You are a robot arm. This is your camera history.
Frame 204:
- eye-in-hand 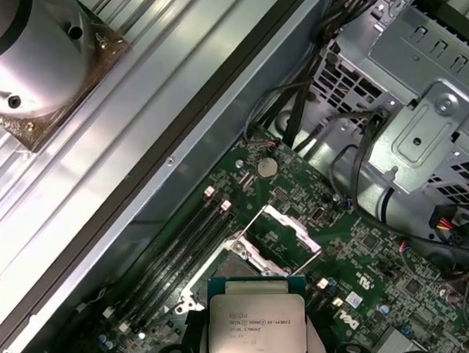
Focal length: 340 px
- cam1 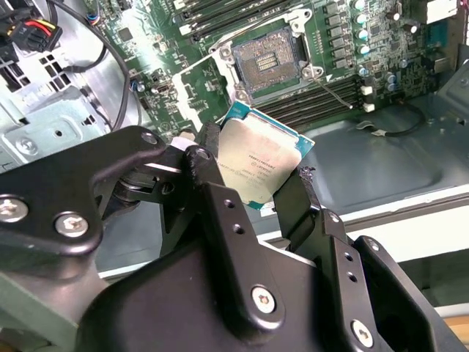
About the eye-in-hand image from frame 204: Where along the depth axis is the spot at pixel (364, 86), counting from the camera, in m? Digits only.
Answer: 0.279
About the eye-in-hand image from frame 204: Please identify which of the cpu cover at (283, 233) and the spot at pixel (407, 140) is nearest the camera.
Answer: spot at pixel (407, 140)
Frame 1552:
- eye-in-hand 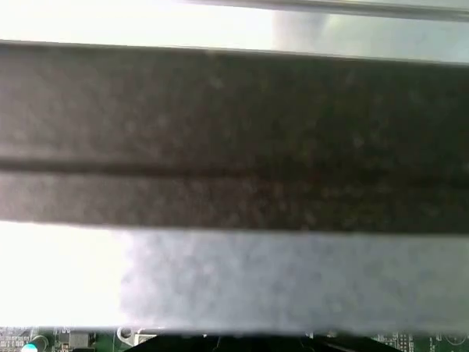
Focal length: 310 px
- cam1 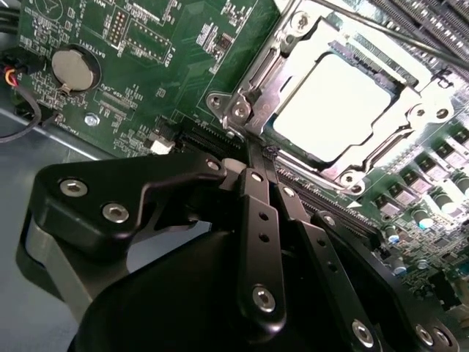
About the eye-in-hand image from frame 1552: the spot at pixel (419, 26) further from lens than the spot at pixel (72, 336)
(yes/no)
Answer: yes
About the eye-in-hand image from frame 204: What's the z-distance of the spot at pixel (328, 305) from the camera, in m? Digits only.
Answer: 0.313
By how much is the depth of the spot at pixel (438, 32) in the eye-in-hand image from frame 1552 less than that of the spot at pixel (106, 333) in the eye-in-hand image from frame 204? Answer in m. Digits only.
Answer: 0.107
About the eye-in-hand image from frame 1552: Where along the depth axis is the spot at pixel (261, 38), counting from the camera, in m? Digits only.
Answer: 0.266
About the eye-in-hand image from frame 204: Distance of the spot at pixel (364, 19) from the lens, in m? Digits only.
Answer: 0.268
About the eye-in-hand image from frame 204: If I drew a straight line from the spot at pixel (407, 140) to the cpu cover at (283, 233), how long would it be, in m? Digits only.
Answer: 0.139
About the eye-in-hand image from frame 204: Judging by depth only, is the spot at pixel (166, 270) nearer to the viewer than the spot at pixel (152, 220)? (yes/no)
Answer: no
